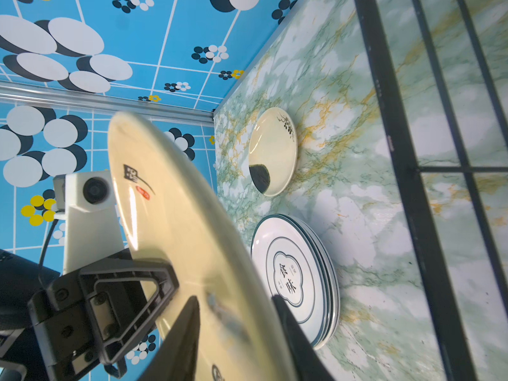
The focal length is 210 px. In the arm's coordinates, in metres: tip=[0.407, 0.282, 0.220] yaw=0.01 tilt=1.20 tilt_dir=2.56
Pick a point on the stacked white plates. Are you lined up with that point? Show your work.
Stacked white plates: pixel (290, 273)
Where the gripper would land, going straight down: (448, 260)
Offset right in the image: about -0.159 m
Offset up in the image: about -0.047 m
Image right, in the arm's axes = (cos(yaw), sin(yaw)) = (cos(0.01), sin(0.01)) = (1.000, 0.010)
Image up, in the arm's axes = (-sin(yaw), cos(yaw)) = (-0.010, 1.000)
Move = offset right * image right + offset up * image up = -0.159 * (1.000, 0.010) + (-0.047) * (-0.010, 1.000) = (-0.159, -0.049) m
New position = tip + move = (0.407, 0.282) + (-0.159, -0.049) = (0.248, 0.233) m
Length of the move = sqrt((-0.159)^2 + (-0.049)^2) = 0.166 m
Lined up (within 0.02 m)? 0.166 >= 0.02, so no
